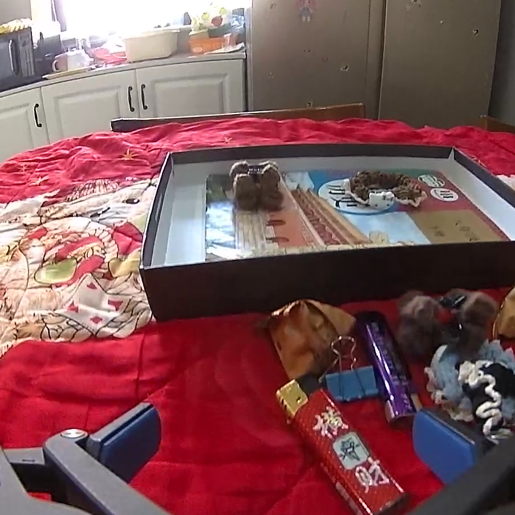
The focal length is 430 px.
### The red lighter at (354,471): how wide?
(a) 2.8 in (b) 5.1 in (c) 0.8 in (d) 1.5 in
(c) 0.8 in

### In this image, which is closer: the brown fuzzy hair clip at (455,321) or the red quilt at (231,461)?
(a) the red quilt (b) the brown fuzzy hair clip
(a) the red quilt

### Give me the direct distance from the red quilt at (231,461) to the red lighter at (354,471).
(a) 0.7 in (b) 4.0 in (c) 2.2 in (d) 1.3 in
(c) 2.2 in

